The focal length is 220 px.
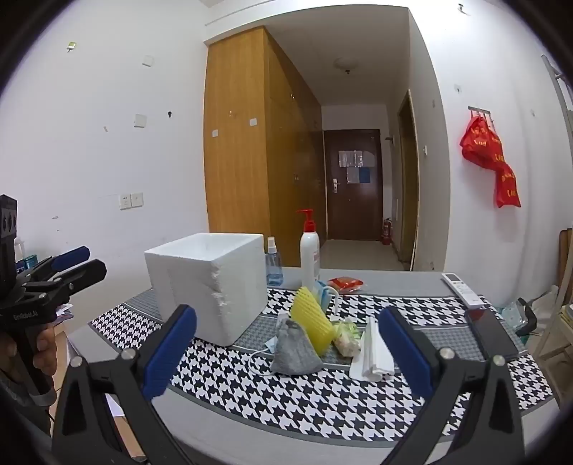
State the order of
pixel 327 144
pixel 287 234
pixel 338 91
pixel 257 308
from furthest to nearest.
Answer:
1. pixel 327 144
2. pixel 338 91
3. pixel 287 234
4. pixel 257 308

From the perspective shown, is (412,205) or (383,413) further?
(412,205)

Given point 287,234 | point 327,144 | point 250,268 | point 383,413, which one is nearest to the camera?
point 383,413

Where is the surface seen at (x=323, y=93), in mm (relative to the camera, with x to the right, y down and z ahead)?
(594, -2457, 2949)

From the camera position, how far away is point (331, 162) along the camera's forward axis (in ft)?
12.343

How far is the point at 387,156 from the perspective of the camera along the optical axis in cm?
339.1

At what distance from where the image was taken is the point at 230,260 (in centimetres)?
33.7

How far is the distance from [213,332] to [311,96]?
3435 millimetres

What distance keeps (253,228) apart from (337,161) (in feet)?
8.886

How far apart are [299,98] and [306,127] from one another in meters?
0.437

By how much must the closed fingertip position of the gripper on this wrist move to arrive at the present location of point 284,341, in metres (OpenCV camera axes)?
(-0.004, 0.100, 0.154)

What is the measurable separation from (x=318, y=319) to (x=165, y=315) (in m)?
0.297

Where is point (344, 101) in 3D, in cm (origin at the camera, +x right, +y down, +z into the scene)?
(102.4, -254.5, 322.3)

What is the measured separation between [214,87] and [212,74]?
0.169m

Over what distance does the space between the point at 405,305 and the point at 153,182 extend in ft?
4.980

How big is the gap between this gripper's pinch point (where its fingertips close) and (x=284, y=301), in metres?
0.380

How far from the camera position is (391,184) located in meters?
3.498

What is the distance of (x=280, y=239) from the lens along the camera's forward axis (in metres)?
1.873

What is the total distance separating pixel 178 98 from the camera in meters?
1.283

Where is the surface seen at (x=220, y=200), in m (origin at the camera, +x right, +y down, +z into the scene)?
(-0.548, -0.360, 1.743)

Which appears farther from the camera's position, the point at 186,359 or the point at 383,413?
the point at 186,359

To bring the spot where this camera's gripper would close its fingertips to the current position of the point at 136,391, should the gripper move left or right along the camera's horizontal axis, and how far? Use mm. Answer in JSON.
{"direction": "left", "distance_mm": 48}

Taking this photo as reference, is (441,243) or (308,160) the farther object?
(308,160)

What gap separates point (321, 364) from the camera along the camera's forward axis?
0.277 meters

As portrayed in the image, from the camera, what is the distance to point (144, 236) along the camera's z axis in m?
1.203

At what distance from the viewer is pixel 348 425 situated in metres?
0.180

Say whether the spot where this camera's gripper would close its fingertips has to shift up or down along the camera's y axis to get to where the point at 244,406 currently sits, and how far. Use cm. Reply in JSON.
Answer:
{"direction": "down", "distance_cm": 17.1}
